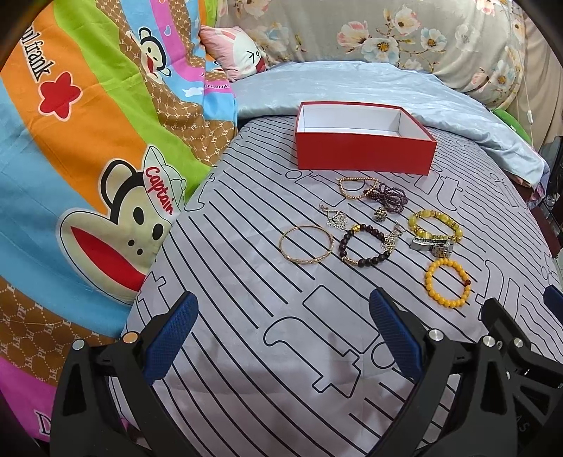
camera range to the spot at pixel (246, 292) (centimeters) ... 21.2
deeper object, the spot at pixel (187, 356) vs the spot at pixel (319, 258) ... spot at pixel (319, 258)
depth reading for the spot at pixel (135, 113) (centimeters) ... 24.5
